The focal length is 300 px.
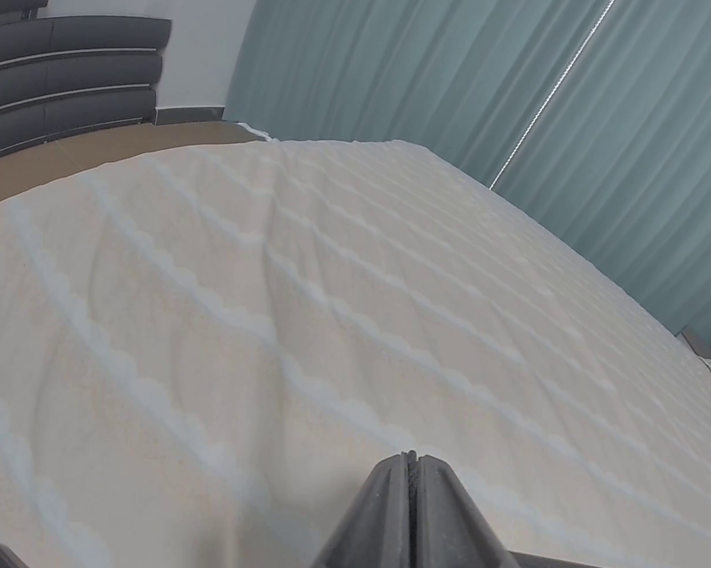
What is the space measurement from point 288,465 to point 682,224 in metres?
1.664

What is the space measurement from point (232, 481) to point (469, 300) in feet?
0.954

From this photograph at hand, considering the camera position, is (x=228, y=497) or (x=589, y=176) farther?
(x=589, y=176)

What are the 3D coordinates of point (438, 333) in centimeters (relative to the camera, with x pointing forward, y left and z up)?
(26.3, -7.5, -4.5)

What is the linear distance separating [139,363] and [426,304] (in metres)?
0.242

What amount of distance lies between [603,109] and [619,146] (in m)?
0.168

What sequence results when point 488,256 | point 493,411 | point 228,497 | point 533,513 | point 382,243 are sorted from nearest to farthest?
point 228,497
point 533,513
point 493,411
point 382,243
point 488,256

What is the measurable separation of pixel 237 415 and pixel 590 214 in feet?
4.865

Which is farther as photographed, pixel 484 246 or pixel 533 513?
pixel 484 246

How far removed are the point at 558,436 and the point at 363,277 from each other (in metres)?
0.239

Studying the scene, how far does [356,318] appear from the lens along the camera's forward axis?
9.66 inches

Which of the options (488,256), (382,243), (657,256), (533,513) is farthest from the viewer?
(657,256)

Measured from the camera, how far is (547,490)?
165mm

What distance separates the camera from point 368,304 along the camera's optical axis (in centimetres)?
26.4

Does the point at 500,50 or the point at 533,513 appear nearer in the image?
the point at 533,513

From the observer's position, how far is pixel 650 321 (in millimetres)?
713

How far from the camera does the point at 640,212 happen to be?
0.940 meters

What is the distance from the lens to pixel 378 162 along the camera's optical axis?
624 millimetres

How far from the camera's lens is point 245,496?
12.0 centimetres

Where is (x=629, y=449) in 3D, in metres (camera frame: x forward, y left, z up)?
(0.220, -0.303, -0.187)

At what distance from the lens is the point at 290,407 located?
0.168m

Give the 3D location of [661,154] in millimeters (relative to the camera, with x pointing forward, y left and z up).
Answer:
(795, -1226, 584)

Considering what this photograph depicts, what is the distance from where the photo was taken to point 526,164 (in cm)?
114.0
